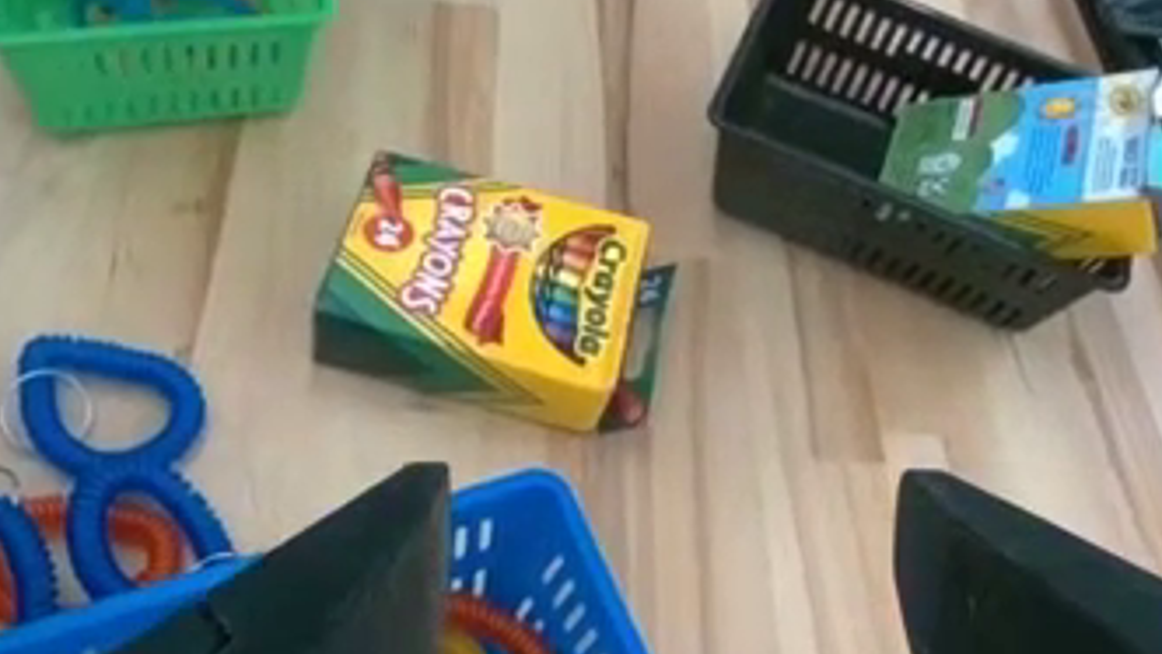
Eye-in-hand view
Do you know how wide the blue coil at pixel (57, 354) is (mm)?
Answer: About 52 millimeters
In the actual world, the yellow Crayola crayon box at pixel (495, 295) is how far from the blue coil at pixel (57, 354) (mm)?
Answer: About 132 millimeters
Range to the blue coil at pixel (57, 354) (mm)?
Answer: About 339 millimeters
